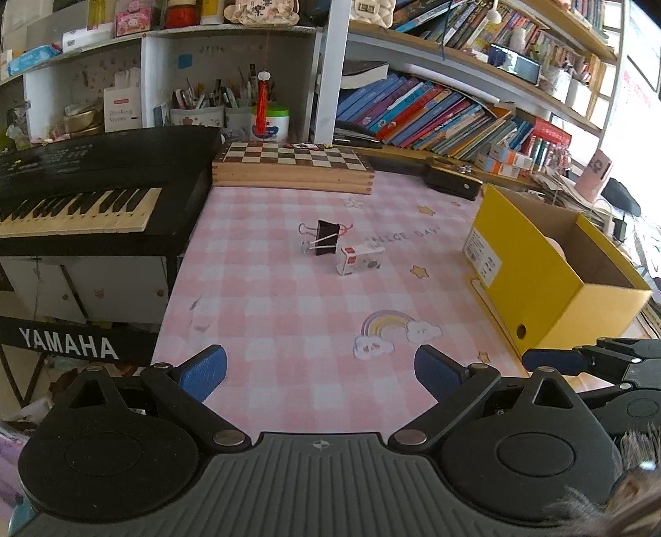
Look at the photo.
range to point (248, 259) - 0.360m.
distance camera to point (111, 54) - 0.585m.
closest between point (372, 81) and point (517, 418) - Point (517, 418).
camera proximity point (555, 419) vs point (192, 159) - Point (555, 419).
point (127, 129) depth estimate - 0.547m.
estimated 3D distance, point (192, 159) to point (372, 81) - 0.416m.
